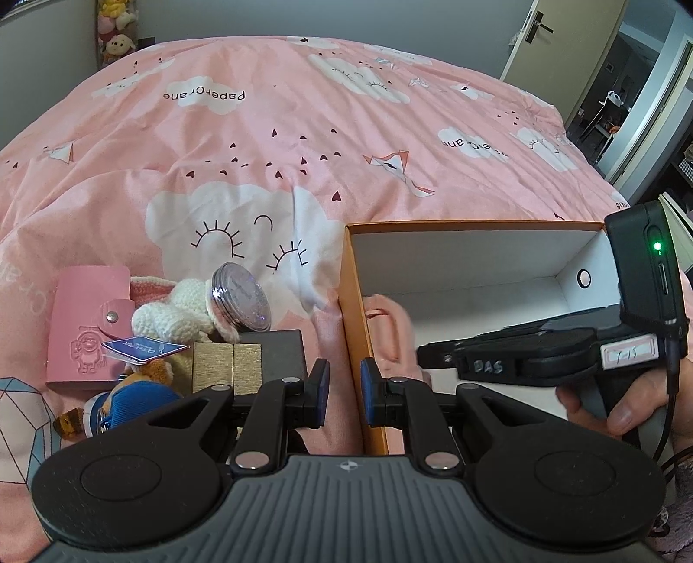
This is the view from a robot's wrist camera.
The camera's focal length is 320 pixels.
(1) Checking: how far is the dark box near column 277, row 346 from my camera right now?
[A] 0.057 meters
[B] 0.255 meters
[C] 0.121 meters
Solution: [B]
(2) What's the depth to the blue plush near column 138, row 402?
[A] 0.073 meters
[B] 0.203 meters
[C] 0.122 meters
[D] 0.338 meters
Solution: [C]
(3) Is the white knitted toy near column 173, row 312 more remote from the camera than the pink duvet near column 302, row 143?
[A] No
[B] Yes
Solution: [A]
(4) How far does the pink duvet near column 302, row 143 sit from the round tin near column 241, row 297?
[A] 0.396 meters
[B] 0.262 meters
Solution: [B]
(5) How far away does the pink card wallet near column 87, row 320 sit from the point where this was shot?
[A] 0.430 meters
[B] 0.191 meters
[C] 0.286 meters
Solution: [B]
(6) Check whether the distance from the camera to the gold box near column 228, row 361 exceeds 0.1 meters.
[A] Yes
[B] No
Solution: [A]
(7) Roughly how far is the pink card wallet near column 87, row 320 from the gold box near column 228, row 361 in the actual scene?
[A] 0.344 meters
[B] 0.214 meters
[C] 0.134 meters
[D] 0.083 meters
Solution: [C]
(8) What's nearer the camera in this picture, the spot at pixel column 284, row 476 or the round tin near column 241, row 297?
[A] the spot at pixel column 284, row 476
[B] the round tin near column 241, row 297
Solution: [A]
